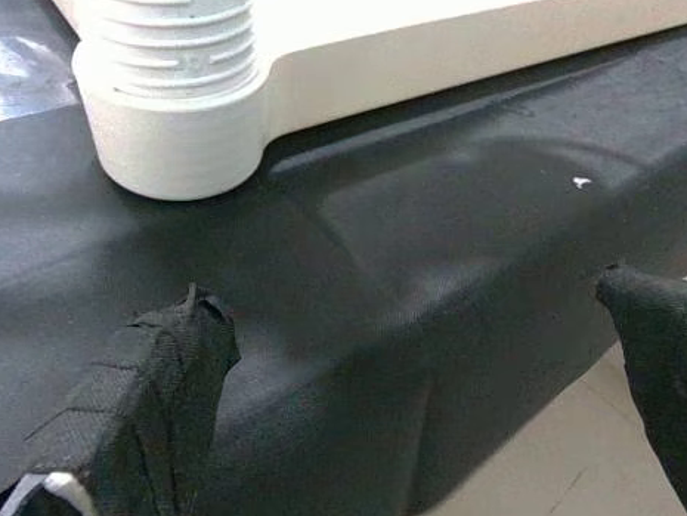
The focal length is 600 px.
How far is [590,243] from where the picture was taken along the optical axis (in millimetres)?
205

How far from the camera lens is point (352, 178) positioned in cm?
19.4

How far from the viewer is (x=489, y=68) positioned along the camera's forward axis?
0.772 ft

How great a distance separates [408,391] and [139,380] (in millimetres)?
101

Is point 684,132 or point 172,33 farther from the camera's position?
point 684,132

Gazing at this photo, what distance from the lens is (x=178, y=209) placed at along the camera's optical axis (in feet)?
0.561

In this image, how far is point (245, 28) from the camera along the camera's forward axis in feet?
0.456

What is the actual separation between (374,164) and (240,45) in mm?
71

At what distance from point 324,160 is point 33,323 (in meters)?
0.098

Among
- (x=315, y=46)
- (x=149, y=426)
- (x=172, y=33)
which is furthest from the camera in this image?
(x=315, y=46)

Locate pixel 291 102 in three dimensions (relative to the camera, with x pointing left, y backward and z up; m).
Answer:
(0.016, -0.186, 0.049)

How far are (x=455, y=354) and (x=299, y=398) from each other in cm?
5.4

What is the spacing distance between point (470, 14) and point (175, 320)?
0.566ft

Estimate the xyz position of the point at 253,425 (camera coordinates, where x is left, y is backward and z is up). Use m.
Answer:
(0.020, -0.135, -0.037)

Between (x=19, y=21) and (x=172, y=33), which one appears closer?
(x=172, y=33)

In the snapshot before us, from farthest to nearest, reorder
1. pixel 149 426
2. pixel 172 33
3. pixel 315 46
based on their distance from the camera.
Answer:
pixel 315 46 > pixel 172 33 > pixel 149 426

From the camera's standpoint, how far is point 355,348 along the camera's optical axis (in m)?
0.151

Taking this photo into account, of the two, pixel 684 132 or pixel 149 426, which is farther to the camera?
pixel 684 132

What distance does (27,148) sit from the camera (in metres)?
0.181

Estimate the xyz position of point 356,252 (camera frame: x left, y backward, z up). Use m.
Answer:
(-0.004, -0.172, 0.002)

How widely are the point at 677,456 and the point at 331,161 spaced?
0.140 meters

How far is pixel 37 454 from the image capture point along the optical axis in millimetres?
64

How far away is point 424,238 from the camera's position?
179 millimetres
